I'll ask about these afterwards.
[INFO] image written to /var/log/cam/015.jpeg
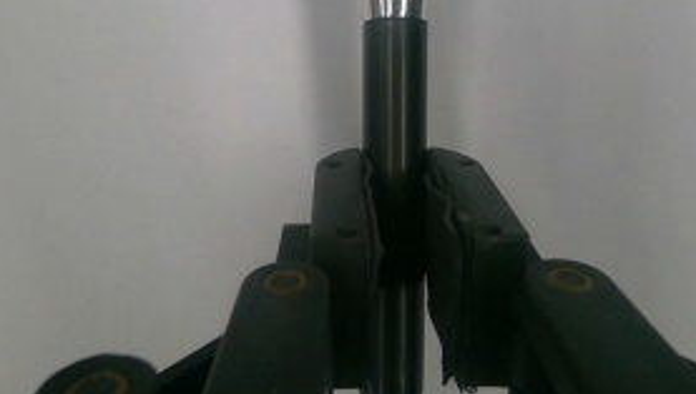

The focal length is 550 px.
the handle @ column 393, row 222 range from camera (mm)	90
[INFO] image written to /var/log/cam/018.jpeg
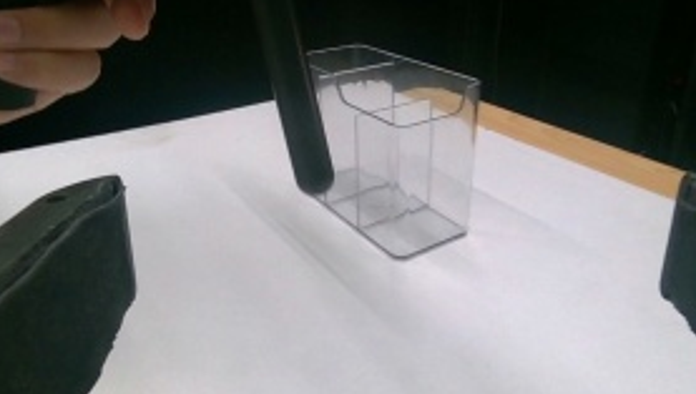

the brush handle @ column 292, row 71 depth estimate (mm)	153
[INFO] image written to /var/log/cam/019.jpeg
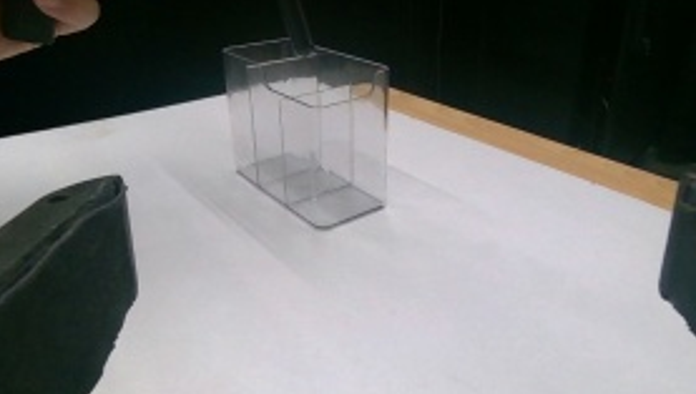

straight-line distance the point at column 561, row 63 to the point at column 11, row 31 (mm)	1471
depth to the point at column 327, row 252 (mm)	344
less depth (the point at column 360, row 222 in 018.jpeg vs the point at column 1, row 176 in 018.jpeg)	point at column 360, row 222 in 018.jpeg
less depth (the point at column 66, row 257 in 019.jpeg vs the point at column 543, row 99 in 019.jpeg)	point at column 66, row 257 in 019.jpeg
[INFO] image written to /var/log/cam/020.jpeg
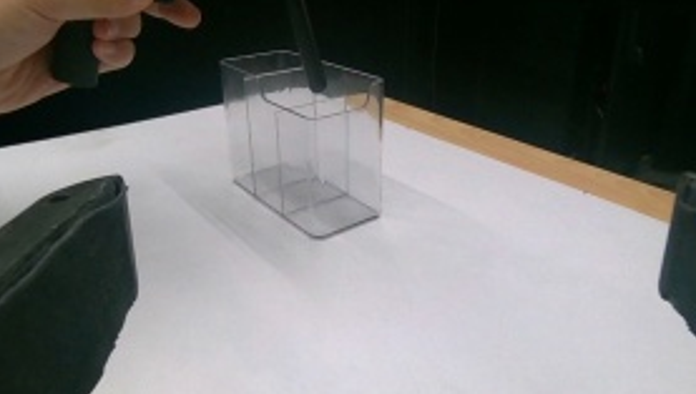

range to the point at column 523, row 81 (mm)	1556
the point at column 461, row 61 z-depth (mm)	1599
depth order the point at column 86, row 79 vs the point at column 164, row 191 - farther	point at column 164, row 191
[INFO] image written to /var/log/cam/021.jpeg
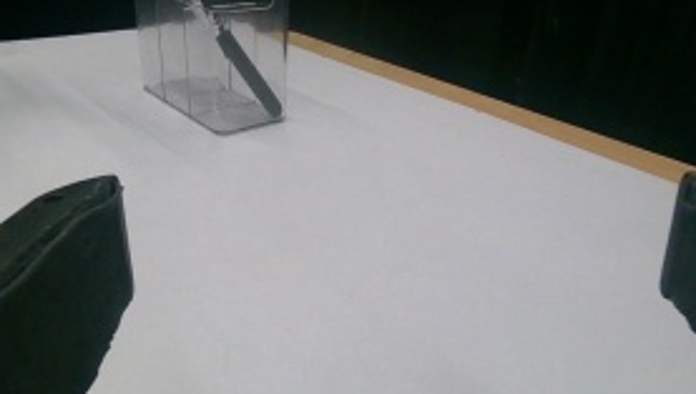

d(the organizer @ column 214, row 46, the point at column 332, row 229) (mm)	152
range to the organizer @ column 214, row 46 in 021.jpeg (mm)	349
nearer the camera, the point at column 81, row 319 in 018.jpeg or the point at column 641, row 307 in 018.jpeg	point at column 81, row 319 in 018.jpeg
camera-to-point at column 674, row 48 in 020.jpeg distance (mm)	1840
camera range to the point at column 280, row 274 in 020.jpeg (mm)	336
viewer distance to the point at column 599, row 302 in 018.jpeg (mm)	295
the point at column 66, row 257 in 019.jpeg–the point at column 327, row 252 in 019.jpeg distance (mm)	281
